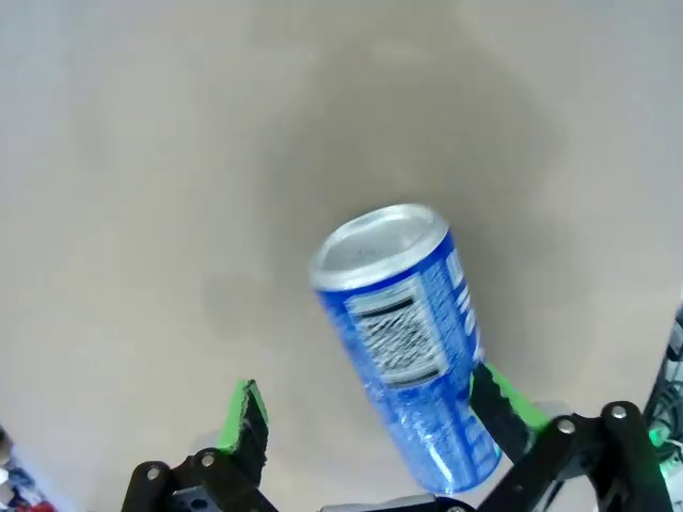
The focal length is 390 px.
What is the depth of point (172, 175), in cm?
15.5
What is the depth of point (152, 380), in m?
0.205
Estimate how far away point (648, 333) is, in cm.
17.7
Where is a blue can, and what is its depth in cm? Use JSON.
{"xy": [406, 331], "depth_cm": 11.9}
